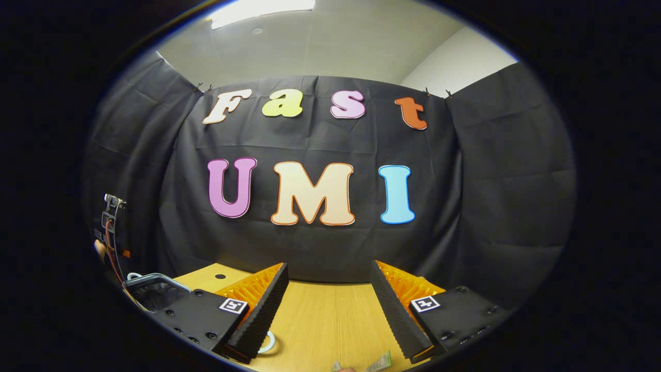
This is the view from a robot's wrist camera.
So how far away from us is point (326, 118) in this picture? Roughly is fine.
~79 cm
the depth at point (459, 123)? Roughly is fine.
~75 cm
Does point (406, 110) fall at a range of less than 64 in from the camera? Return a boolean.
true
